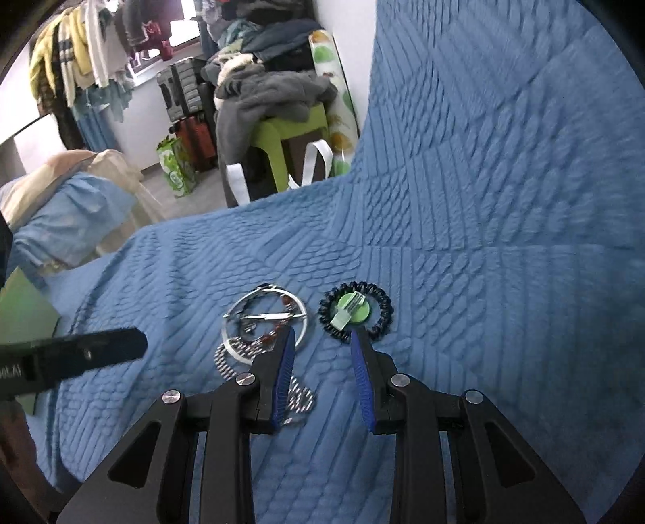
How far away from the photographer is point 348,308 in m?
0.180

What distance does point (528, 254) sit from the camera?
0.065 meters

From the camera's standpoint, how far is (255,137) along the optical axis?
533mm

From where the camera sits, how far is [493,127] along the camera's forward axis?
71 mm

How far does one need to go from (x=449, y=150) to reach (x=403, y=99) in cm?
6.7

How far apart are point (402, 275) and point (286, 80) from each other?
1.776 feet

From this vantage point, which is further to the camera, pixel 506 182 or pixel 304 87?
pixel 304 87

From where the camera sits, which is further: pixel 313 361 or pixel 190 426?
pixel 313 361

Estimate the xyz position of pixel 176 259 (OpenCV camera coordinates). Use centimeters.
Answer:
(-16.1, -1.0, 24.6)

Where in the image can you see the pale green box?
[24,310]

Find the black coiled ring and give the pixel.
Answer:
(385, 312)

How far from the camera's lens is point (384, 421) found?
0.201 ft

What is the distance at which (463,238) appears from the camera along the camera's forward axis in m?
0.107

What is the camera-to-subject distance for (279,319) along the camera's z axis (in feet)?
0.612

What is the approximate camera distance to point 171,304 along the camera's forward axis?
0.206 m

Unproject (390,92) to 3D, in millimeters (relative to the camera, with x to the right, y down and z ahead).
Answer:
(56, -141, 154)

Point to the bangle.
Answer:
[265, 322]

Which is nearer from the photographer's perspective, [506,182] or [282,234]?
[506,182]

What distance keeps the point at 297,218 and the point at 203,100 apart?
4.639ft

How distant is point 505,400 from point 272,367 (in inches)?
3.78
